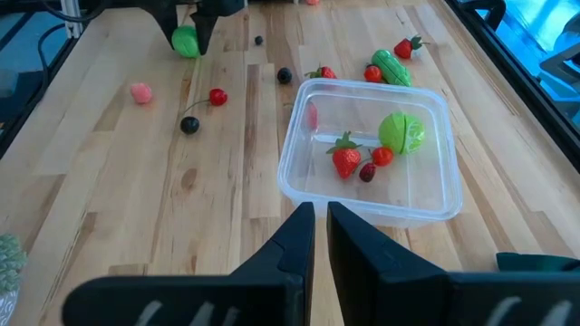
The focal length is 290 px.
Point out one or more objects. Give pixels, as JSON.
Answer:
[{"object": "clear square tupperware", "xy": [299, 154]}]

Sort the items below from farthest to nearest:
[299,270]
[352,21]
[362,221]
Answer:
[352,21]
[362,221]
[299,270]

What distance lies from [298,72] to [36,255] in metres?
0.393

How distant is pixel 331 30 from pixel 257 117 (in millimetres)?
245

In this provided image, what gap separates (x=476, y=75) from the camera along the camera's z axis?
451mm

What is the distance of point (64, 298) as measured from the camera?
0.905 ft

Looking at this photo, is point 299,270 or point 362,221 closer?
point 299,270

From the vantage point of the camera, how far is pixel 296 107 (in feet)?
1.052

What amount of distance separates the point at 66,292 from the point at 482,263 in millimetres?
403

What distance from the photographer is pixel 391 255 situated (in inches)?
2.64

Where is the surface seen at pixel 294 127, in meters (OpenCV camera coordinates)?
(0.001, -0.039, 0.306)

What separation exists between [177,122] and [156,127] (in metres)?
0.028

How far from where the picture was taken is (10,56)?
0.501 m

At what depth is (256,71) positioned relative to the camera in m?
0.465

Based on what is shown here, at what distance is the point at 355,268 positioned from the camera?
7.3 centimetres

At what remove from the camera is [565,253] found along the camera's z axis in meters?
0.293

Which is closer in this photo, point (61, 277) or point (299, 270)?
point (299, 270)

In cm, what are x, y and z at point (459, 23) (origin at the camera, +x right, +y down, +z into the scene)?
(30.2, -25.9, 53.9)
